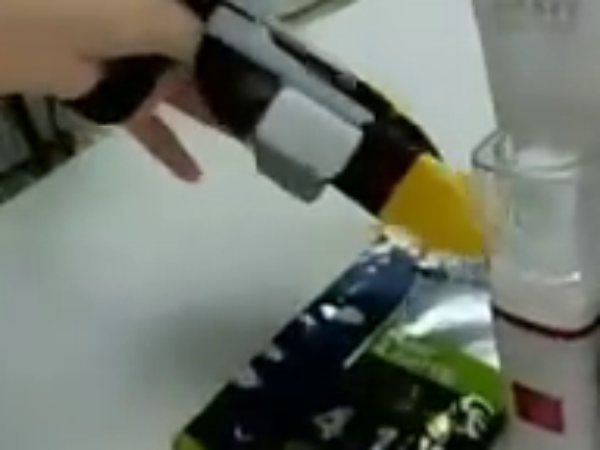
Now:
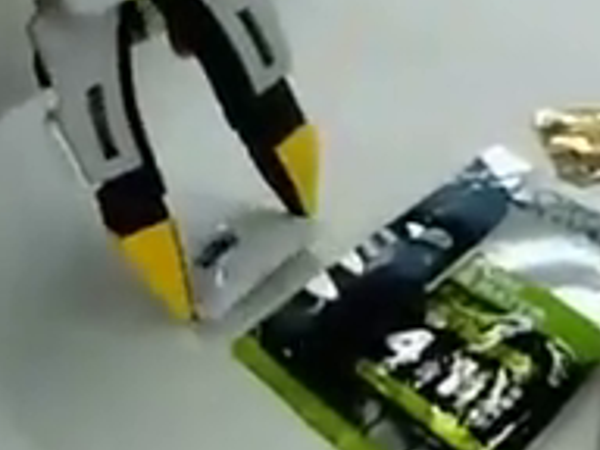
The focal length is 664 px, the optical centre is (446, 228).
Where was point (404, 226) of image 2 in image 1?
[319, 309]
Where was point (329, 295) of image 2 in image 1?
[255, 385]
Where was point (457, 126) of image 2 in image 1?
hidden
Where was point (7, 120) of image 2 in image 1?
out of view
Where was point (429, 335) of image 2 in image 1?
[351, 410]
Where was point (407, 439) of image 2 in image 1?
out of view
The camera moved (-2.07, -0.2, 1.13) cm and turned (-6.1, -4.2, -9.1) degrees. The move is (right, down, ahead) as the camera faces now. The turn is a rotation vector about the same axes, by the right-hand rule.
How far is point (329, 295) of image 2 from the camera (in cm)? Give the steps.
Same point in image 1: (255, 385)
Lens distortion: too large to triangulate
Estimated depth ≈ 26.0 cm
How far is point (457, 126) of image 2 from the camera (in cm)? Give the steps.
Same point in image 1: hidden, so can't triangulate
Estimated depth ≈ 35.8 cm
